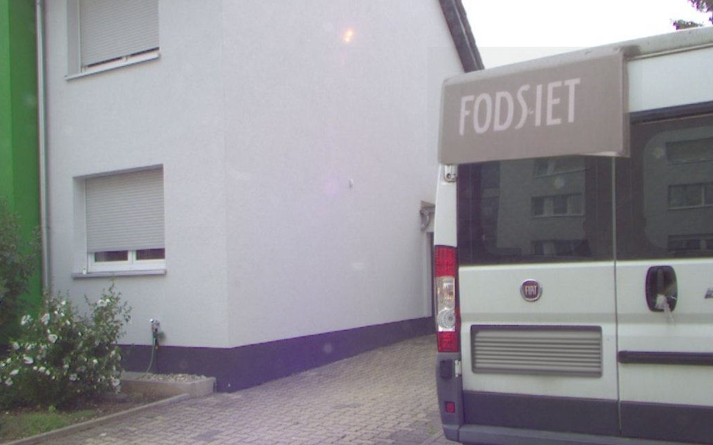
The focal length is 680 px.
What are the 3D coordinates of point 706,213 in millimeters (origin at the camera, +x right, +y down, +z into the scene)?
(1677, -32, 3423)

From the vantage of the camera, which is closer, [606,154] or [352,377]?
[606,154]

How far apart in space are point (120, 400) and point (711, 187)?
6.17 meters

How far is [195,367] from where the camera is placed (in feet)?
26.3

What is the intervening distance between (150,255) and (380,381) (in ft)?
14.2

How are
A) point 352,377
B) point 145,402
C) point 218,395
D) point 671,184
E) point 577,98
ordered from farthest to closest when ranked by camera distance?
point 352,377, point 218,395, point 145,402, point 577,98, point 671,184

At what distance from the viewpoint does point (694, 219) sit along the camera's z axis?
344 cm

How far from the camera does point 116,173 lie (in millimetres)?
8973

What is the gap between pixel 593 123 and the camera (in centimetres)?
376

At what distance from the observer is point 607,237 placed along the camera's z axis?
3595mm

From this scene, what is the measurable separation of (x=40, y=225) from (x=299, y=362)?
4084 millimetres

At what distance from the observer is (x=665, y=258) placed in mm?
3475

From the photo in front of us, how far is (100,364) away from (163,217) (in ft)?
7.79

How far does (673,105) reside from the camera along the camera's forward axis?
3.60 meters

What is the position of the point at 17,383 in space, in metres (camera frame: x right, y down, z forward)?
(-3.50, 1.59, 6.63)

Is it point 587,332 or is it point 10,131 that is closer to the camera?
point 587,332

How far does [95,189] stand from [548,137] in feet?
23.4

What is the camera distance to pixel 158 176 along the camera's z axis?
8.74 metres

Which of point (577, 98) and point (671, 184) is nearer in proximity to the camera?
point (671, 184)

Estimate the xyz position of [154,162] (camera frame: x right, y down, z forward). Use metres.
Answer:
(-2.58, -0.73, 8.52)

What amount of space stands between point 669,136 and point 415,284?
9.86m

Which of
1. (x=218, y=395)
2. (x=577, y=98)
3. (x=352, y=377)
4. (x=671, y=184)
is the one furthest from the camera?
(x=352, y=377)

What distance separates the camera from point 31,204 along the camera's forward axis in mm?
9130
